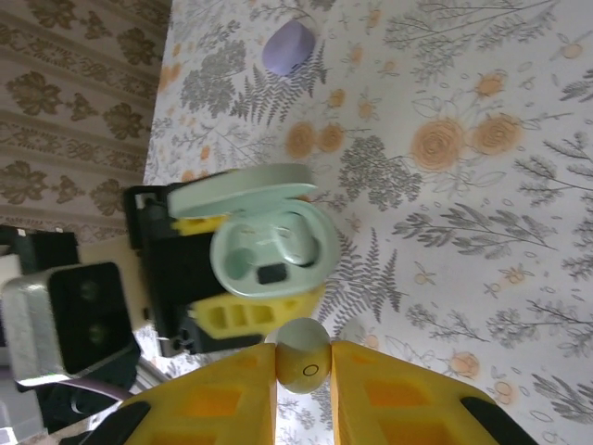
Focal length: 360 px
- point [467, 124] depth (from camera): 0.266 meters.
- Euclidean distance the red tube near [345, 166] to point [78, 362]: Not in frame.
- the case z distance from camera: 0.155 meters.
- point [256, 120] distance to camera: 0.432 meters.
